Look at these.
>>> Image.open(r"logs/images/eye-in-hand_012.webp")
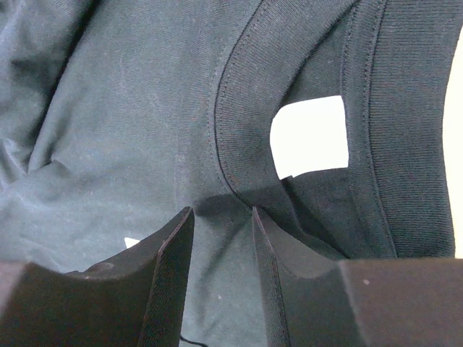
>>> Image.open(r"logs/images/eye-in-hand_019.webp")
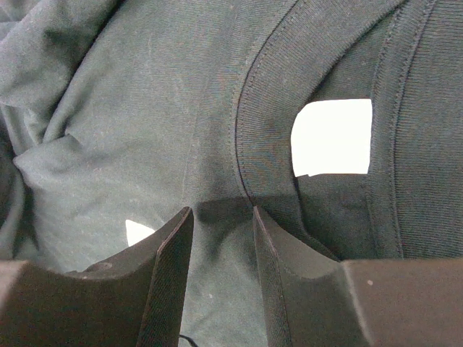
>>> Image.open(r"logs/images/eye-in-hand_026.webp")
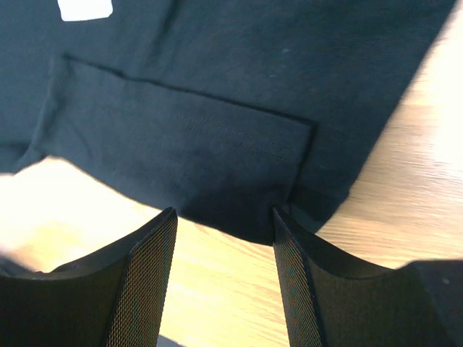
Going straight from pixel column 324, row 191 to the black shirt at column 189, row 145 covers 8.0cm.
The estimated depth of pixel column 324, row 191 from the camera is 14.4cm.
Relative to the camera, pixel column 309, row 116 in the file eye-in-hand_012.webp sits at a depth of 11.8cm.
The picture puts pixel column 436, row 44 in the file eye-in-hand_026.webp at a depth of 10.2cm.
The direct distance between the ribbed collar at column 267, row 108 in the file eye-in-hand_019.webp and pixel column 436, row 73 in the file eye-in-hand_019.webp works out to 6.1cm.
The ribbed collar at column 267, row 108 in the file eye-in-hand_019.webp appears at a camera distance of 12.3cm.
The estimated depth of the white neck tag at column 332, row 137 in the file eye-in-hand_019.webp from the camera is 11.5cm.
